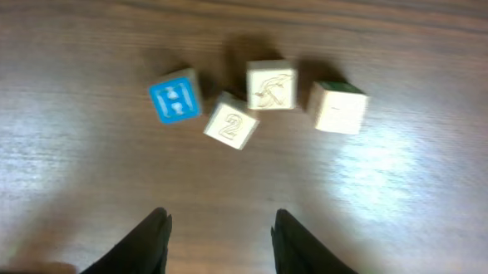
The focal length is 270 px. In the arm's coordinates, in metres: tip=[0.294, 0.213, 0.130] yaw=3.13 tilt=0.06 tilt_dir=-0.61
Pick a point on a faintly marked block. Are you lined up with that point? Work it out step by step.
Faintly marked block: at (234, 121)
Spot straight below the gripper: (227, 108)
Error right in the picture ≈ 0.005 m
Error up in the picture ≈ -0.011 m
Picture right, in the arm's axes = (cos(yaw), sin(yaw)) = (cos(3.13), sin(3.13)) = (-1.000, 0.012)
Picture up, in the arm's axes = (-sin(yaw), cos(yaw)) = (-0.012, -1.000)
Move = error right × picture right + error up × picture up = 0.005 × (-1.000, 0.012) + (-0.011) × (-0.012, -1.000) = (-0.005, 0.011) m
Target = tip + move = (0.294, 0.213) + (-0.005, 0.011) = (0.289, 0.224) m
Distance to move = √((-0.005)² + 0.011²) = 0.012 m
Lined up (within 0.02 m)? 0.012 < 0.02, so yes
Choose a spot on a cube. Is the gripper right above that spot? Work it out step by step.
Cube: at (174, 94)
Spot straight below the gripper: (227, 108)
Error right in the picture ≈ -0.037 m
Error up in the picture ≈ 0.015 m
Picture right, in the arm's axes = (cos(yaw), sin(yaw)) = (cos(3.13), sin(3.13)) = (-1.000, 0.012)
Picture up, in the arm's axes = (-sin(yaw), cos(yaw)) = (-0.012, -1.000)
Move = error right × picture right + error up × picture up = -0.037 × (-1.000, 0.012) + 0.015 × (-0.012, -1.000) = (0.037, -0.015) m
Target = tip + move = (0.294, 0.213) + (0.037, -0.015) = (0.331, 0.198) m
Distance to move = √(0.037² + (-0.015)²) = 0.040 m
Lined up (within 0.02 m)? 0.040 ≥ 0.02, so no
